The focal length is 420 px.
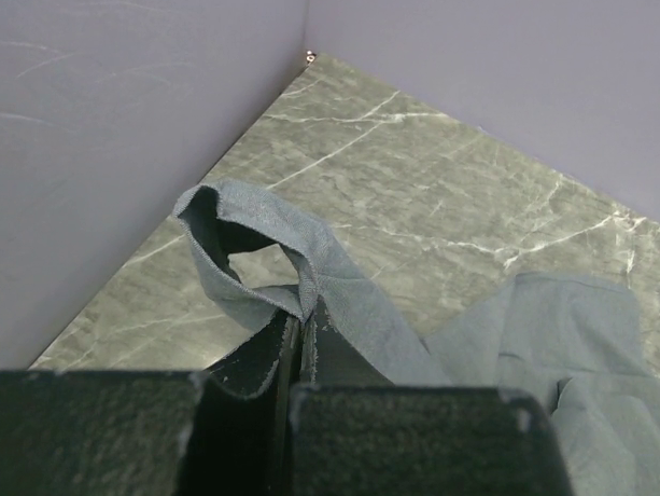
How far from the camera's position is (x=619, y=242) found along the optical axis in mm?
477

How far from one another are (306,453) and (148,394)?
13 mm

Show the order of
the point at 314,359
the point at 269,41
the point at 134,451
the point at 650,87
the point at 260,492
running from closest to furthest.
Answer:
the point at 134,451, the point at 260,492, the point at 314,359, the point at 650,87, the point at 269,41

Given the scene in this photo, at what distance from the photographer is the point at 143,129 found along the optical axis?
1.158 ft

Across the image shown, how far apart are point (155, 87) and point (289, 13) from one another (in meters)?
0.22

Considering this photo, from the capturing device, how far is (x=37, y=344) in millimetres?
350

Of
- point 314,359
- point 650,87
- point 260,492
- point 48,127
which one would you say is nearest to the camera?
point 260,492

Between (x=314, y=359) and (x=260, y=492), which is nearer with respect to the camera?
(x=260, y=492)

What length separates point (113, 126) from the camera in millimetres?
320

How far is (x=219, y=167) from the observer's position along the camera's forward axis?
451mm

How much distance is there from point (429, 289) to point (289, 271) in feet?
0.46

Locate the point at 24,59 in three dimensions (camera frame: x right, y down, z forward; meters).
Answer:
(-0.173, -0.106, 0.235)

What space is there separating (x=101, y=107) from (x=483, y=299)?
37.4 cm

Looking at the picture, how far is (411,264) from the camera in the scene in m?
0.43

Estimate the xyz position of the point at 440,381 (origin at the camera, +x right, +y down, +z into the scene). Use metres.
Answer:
(0.099, 0.119, 0.375)

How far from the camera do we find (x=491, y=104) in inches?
19.51

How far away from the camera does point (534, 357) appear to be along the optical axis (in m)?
0.40

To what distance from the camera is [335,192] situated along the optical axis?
0.46 metres

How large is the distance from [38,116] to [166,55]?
0.387ft

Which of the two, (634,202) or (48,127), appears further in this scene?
(634,202)

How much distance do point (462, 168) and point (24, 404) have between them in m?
0.51

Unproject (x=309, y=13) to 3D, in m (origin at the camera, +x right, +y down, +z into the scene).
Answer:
(-0.026, -0.293, 0.526)

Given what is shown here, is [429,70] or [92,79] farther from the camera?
[429,70]
